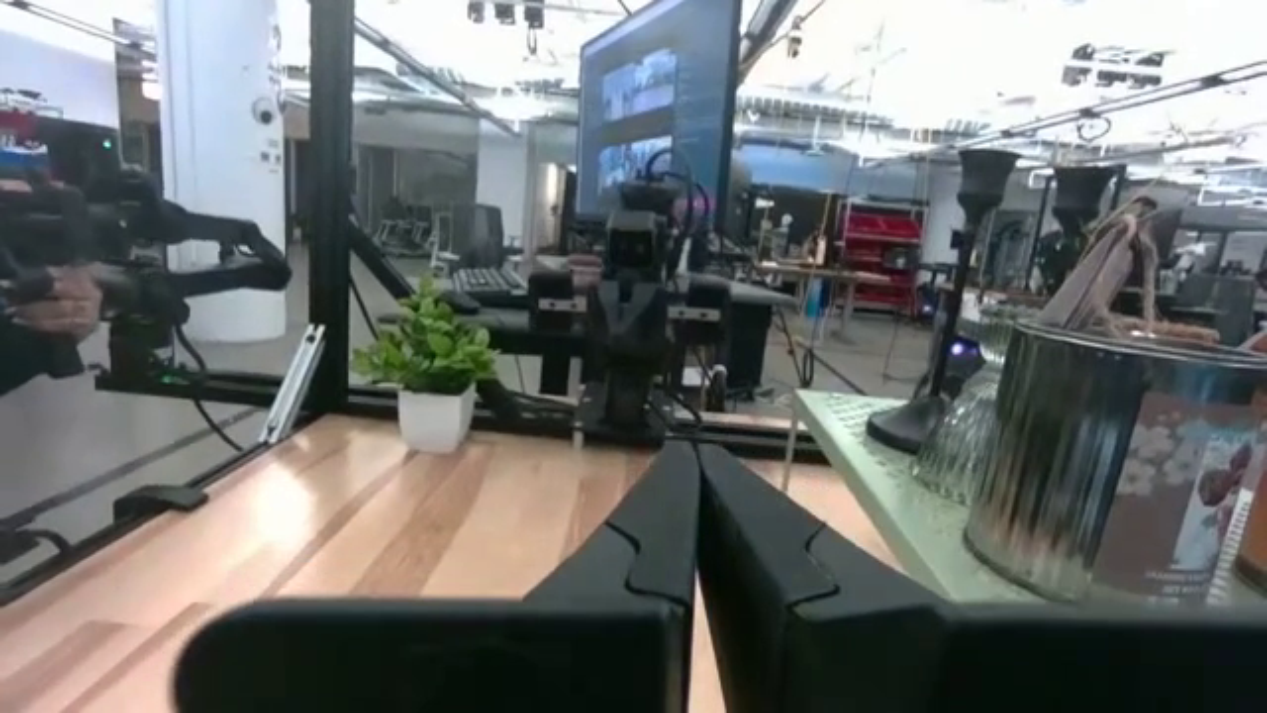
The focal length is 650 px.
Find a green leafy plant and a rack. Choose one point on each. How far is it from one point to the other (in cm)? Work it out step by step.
Green leafy plant: at (428, 355), depth ~ 64.7 cm
Rack: at (881, 224), depth ~ 464.0 cm
Offset across the image ~ 221.0 cm
Depth offset = 464.0 - 64.7 = 399.3 cm
Total distance = sqrt(offset across the image**2 + depth offset**2) = sqrt(221.0**2 + 399.3**2) = 456.4 cm
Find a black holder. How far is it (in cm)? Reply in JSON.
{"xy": [899, 426], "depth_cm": 37.5}
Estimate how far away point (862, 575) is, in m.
0.062
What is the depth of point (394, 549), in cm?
49.2
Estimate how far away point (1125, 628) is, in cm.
3.5
